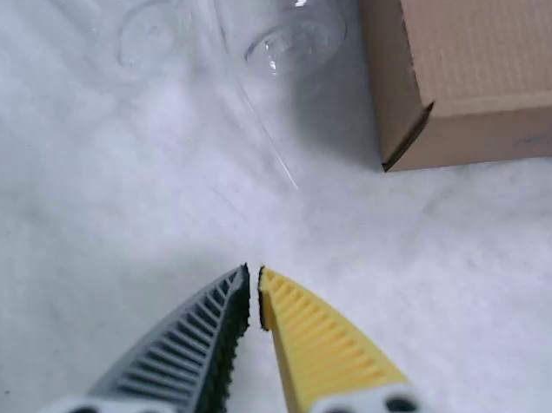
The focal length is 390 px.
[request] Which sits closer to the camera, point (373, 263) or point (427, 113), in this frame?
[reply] Point (427, 113).
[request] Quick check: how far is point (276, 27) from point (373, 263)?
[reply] 0.10 m.
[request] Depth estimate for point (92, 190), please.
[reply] 0.16 m.
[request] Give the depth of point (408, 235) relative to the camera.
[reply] 0.15 m.
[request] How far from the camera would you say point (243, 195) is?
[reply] 0.15 m.
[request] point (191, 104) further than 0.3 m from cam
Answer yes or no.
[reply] No.
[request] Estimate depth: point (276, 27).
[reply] 0.16 m.
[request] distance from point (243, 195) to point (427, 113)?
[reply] 0.08 m.
